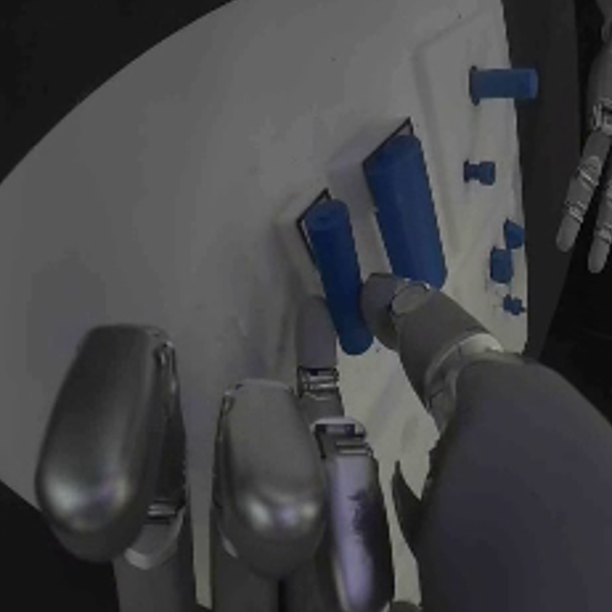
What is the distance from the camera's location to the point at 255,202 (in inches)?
5.89

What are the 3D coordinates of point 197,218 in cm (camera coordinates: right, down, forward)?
(-4.1, -2.7, 13.6)

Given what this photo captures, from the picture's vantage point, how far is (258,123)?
146 mm

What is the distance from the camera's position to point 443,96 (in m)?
0.22

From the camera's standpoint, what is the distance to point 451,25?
0.716ft

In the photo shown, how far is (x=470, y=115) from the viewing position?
0.811ft

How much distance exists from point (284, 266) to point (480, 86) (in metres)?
0.18

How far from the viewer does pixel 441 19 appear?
0.21 metres

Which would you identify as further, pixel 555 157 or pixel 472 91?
pixel 555 157

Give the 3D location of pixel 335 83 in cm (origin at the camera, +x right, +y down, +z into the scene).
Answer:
(1.1, -8.8, 16.7)

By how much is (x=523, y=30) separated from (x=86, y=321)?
1.428 ft

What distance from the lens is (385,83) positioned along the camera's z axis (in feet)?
0.61

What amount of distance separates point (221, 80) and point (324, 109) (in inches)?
2.04

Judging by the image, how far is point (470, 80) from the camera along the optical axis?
23.3cm

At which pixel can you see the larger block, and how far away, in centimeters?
(398,202), 15.3 centimeters

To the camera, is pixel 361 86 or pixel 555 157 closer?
pixel 361 86

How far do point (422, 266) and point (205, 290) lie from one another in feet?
0.32

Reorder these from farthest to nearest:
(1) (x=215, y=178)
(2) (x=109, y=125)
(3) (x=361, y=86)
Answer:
(3) (x=361, y=86)
(1) (x=215, y=178)
(2) (x=109, y=125)
